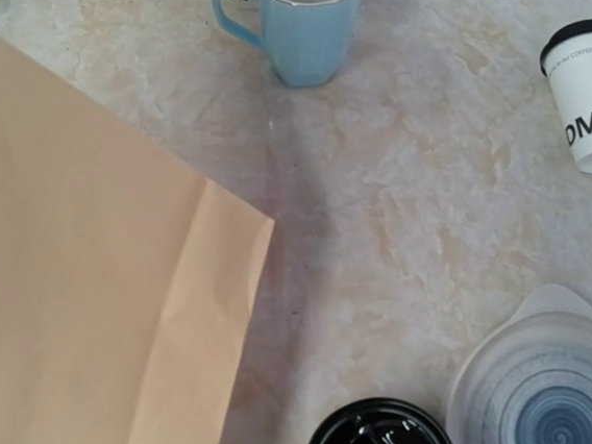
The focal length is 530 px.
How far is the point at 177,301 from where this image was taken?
0.286 meters

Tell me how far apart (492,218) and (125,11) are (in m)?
0.409

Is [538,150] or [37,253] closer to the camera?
[37,253]

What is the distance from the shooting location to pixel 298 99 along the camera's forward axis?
1.540 ft

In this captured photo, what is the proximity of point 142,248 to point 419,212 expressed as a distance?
0.238 meters

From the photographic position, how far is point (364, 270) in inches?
15.91

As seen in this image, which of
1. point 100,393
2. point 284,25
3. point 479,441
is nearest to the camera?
point 100,393

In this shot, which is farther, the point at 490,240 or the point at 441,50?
the point at 441,50

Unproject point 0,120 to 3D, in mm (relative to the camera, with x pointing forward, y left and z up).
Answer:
(219, 133, 46)

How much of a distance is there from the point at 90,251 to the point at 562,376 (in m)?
0.333

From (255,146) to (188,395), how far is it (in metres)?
0.232

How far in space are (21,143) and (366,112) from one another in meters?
0.312

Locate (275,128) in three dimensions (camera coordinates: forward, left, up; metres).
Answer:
(0.456, 0.017, 0.081)

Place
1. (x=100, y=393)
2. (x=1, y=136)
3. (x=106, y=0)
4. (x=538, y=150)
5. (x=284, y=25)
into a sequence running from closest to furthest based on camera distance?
(x=1, y=136), (x=100, y=393), (x=284, y=25), (x=538, y=150), (x=106, y=0)

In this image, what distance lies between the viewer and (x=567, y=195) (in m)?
0.437

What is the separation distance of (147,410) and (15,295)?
0.093 m

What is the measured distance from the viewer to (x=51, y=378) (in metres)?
0.227

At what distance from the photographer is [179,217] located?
294 millimetres

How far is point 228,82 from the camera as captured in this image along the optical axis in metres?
0.476

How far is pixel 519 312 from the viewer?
14.40 inches

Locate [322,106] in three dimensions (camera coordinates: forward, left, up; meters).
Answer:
(0.467, -0.024, 0.102)

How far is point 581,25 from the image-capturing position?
42.2 centimetres

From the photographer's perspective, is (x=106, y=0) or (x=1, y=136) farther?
(x=106, y=0)
